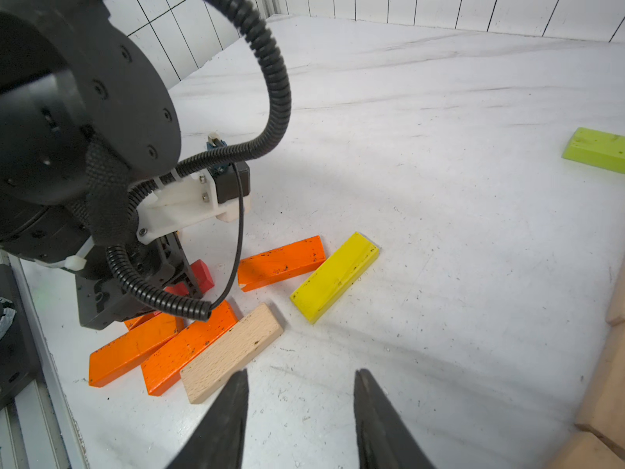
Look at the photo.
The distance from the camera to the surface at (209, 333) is 9.2 inches.
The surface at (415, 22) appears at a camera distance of 19.8 inches.
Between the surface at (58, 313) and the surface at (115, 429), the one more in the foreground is the surface at (115, 429).
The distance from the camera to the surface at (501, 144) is 11.9 inches.
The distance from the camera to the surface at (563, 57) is 14.1 inches.
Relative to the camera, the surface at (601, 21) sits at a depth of 14.5 inches.
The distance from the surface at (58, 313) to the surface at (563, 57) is 27.3 inches.
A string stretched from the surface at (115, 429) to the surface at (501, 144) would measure 18.1 inches.
